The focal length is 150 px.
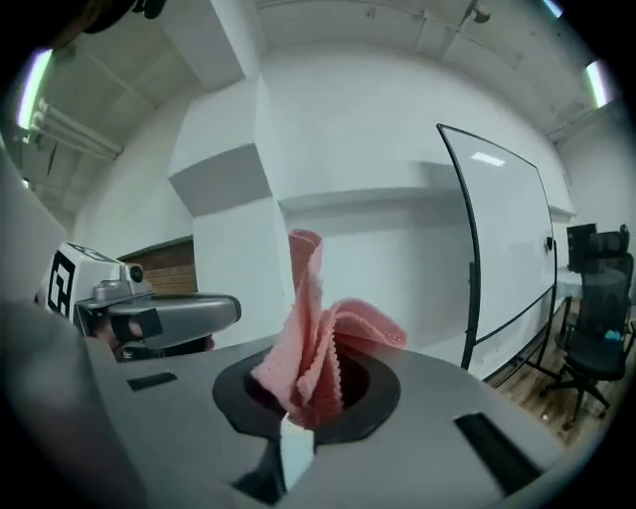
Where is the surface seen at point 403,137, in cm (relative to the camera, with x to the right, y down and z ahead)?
(40.0, -55.0, 53.4)

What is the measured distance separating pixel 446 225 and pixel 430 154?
0.374 meters

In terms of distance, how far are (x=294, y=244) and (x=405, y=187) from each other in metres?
0.624

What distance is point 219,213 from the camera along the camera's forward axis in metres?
0.527

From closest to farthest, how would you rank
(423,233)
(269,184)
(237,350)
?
(237,350)
(269,184)
(423,233)

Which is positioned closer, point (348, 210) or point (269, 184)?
point (269, 184)

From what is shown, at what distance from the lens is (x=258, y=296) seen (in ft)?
1.696

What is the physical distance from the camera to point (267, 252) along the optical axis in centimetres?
51.6

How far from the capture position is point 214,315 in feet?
0.288

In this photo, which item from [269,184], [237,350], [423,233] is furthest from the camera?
[423,233]

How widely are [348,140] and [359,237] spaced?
0.432 m

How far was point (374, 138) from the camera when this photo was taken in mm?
539

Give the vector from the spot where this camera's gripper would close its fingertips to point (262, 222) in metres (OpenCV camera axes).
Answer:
(-0.192, -0.175, 0.411)

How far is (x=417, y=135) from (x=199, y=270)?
117.9 cm

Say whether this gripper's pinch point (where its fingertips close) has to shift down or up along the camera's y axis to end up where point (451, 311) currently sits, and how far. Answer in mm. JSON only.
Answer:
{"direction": "down", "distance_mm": 264}

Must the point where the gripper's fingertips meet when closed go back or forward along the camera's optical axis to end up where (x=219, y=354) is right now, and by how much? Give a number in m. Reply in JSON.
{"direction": "back", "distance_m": 0.045}

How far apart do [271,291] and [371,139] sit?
2.461 ft

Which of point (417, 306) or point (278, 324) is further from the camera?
point (417, 306)

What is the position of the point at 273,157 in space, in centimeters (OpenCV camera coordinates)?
(-18.2, -40.6, 54.2)

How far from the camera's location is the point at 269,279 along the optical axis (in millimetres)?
516

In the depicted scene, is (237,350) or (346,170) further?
(346,170)

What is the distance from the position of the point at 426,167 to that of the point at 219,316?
32.53 inches

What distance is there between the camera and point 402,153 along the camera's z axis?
531mm

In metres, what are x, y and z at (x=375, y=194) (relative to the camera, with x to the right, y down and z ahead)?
(0.244, -0.262, 0.590)

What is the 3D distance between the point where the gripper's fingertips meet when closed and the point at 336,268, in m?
0.586

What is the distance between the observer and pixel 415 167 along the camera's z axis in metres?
0.526

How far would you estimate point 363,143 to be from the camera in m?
0.539
